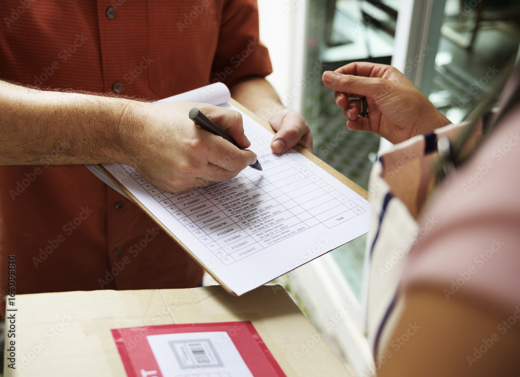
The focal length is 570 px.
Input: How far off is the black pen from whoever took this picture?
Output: 74.3 cm
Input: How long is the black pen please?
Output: 11.7 cm
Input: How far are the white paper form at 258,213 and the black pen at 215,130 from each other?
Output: 12.3 cm
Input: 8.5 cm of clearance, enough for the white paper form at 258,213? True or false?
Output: False
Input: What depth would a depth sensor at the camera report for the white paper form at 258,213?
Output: 72.7 cm
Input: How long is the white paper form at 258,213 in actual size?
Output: 34.1 cm
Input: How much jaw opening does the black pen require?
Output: 1.2 cm
